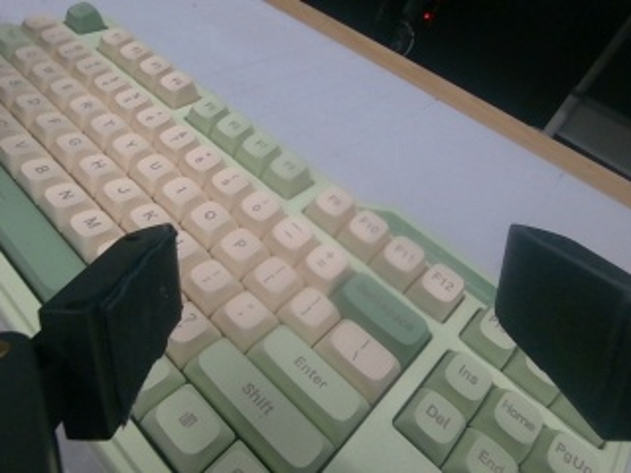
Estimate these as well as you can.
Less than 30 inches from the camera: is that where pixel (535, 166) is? Yes.
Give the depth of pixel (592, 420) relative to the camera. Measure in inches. 3.0 inches.
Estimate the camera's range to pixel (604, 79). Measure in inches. 52.7 inches.
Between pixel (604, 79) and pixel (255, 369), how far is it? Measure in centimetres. 160.0 centimetres.
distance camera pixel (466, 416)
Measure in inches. 5.6 inches.
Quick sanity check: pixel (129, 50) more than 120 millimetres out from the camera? Yes.
